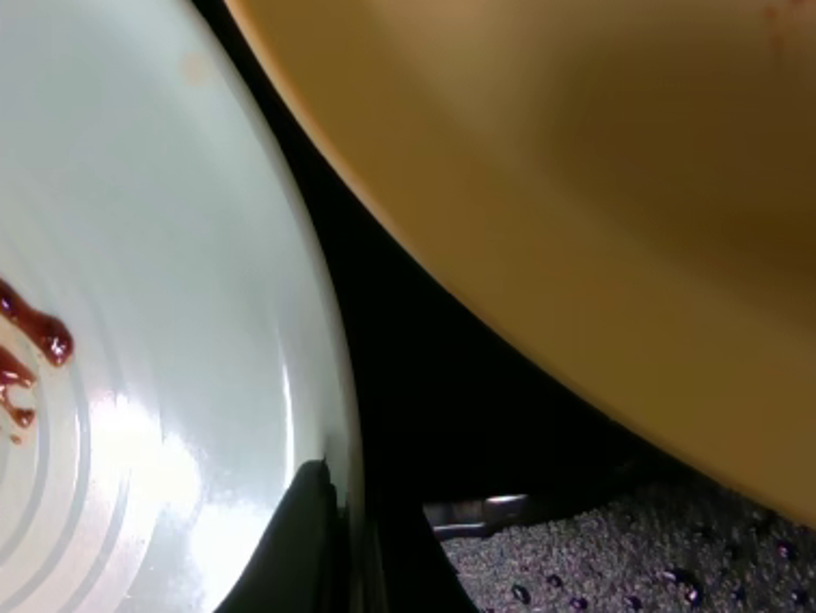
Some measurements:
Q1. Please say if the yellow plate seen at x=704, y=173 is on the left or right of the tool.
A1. Right

